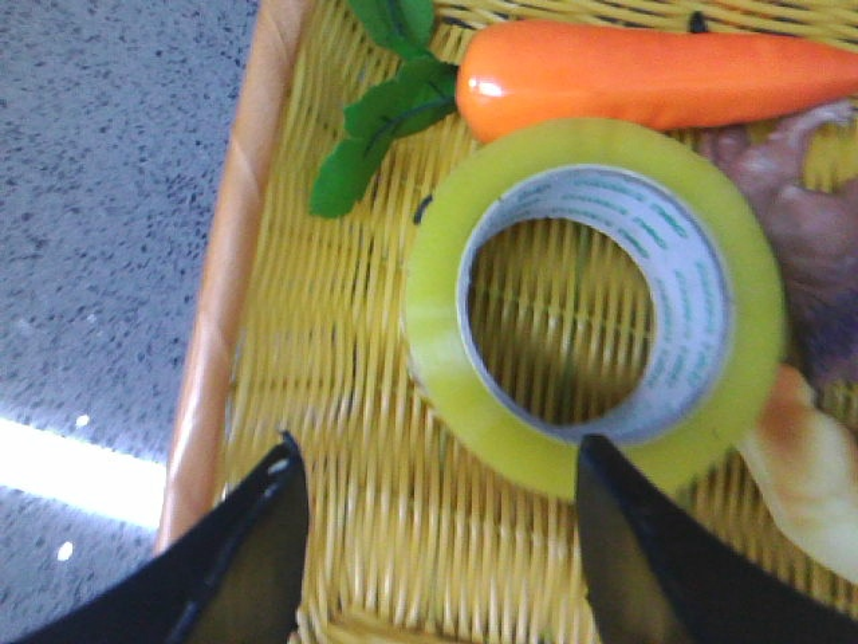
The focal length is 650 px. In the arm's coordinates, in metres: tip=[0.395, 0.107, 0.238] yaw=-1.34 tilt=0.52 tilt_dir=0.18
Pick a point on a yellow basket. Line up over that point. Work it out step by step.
Yellow basket: at (431, 549)
Where the gripper would land: (428, 452)
Error right in the picture: about 0.000 m
Error up in the picture: about -0.032 m
Picture right, in the arm's axes = (cos(yaw), sin(yaw)) = (cos(-1.34), sin(-1.34)) = (0.229, -0.973)
Picture up, in the arm's axes = (-sin(yaw), cos(yaw)) = (0.973, 0.229)
Move = error right * picture right + error up * picture up = 0.000 * (0.229, -0.973) + (-0.032) * (0.973, 0.229) = (-0.031, -0.007) m
Goal = tip + move = (0.395, 0.107) + (-0.031, -0.007) = (0.364, 0.100) m
Length of the move = sqrt((-0.031)^2 + (-0.007)^2) = 0.032 m
Lined up before the move (within 0.02 m)? 0.032 >= 0.02, so no
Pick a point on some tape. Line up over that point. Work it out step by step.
Tape: at (618, 177)
Where the gripper would land: (428, 452)
Error right in the picture: about 0.058 m
Error up in the picture: about 0.080 m
Picture right, in the arm's axes = (cos(yaw), sin(yaw)) = (cos(-1.34), sin(-1.34)) = (0.229, -0.973)
Picture up, in the arm's axes = (-sin(yaw), cos(yaw)) = (0.973, 0.229)
Move = error right * picture right + error up * picture up = 0.058 * (0.229, -0.973) + 0.080 * (0.973, 0.229) = (0.091, -0.038) m
Goal = tip + move = (0.395, 0.107) + (0.091, -0.038) = (0.486, 0.069) m
Length of the move = sqrt(0.091^2 + (-0.038)^2) = 0.099 m
Lined up before the move (within 0.02 m)? 0.099 >= 0.02, so no
